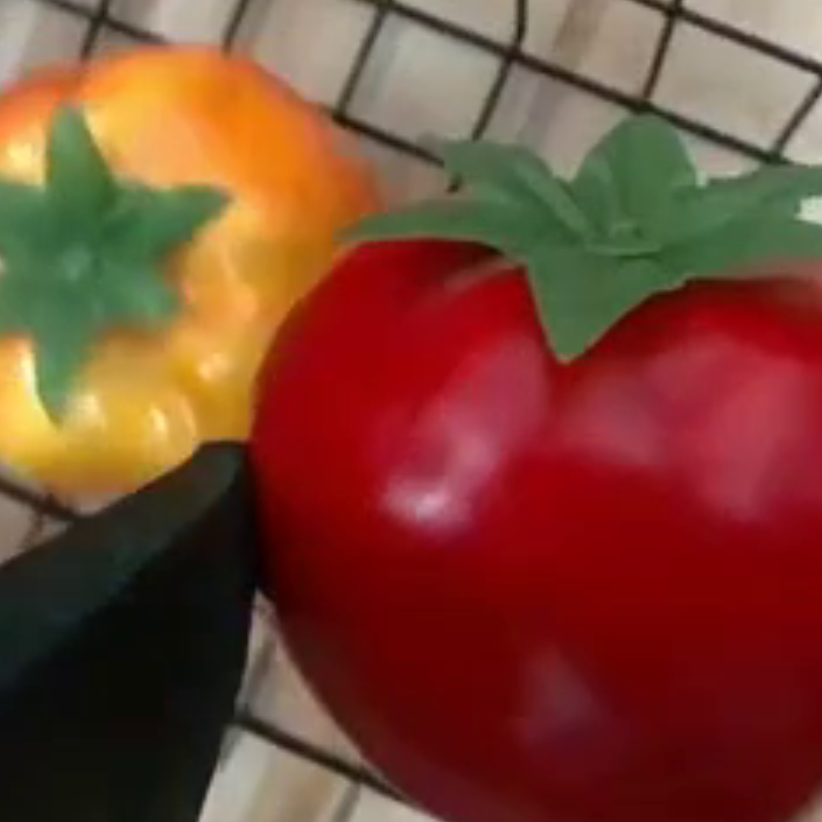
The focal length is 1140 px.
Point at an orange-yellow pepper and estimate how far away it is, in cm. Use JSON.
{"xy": [155, 197], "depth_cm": 17.2}
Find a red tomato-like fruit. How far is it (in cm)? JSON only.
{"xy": [613, 417], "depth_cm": 8.7}
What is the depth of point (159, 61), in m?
0.181
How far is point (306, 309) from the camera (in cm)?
10.5
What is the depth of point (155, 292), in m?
0.168
